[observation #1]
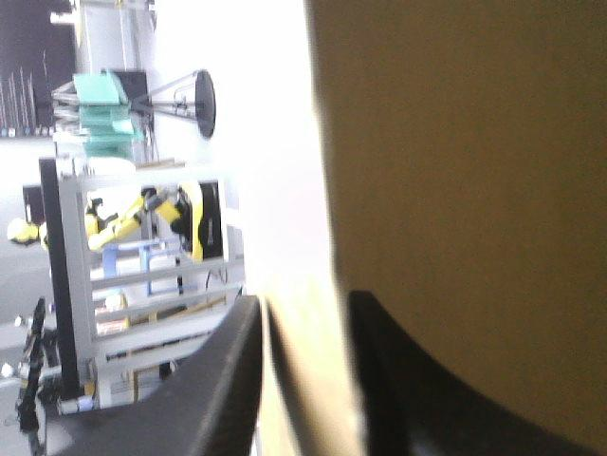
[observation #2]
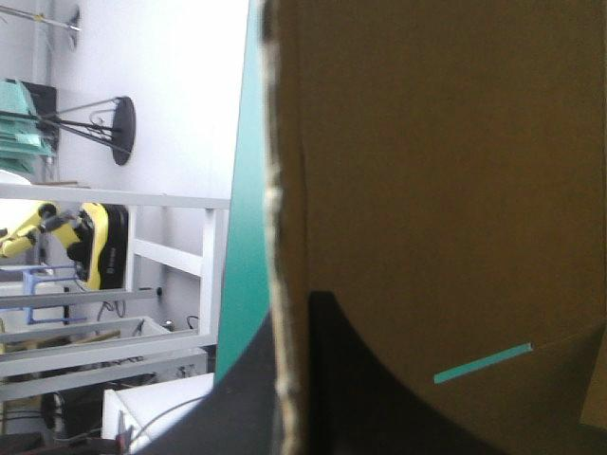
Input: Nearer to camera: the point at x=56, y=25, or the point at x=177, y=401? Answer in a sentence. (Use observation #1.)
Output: The point at x=177, y=401 is closer to the camera.
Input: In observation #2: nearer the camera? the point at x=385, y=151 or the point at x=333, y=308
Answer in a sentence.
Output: It looks like the point at x=333, y=308 is nearer.
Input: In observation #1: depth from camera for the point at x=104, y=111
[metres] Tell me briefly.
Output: 3.53 m from the camera.
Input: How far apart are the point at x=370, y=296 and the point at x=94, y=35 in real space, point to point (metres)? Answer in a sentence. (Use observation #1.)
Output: I get 5.20 m.
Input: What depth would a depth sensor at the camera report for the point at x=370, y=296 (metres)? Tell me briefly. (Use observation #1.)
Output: Depth: 0.11 m.
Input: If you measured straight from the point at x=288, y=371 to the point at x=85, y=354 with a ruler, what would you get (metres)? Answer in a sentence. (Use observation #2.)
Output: It's about 1.57 m.
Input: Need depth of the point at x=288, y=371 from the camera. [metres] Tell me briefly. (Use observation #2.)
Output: Somewhere near 0.08 m.
